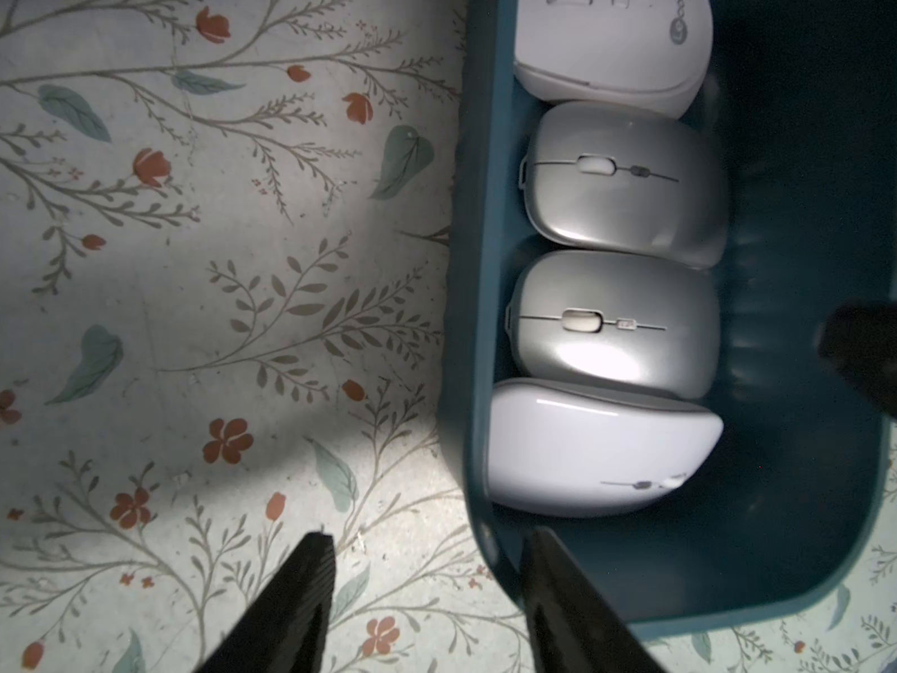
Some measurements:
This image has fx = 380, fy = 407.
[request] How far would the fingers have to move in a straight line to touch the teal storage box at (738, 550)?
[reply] 0.132 m.
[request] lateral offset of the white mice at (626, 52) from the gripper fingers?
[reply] 0.083 m right.
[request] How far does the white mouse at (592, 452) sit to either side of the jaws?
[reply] 0.063 m right.
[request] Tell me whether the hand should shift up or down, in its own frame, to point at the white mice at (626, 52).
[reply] Up.
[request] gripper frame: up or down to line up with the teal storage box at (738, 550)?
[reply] Down.
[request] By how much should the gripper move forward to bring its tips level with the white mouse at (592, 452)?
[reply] 0.044 m.
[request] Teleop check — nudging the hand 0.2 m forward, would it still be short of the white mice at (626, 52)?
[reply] No.
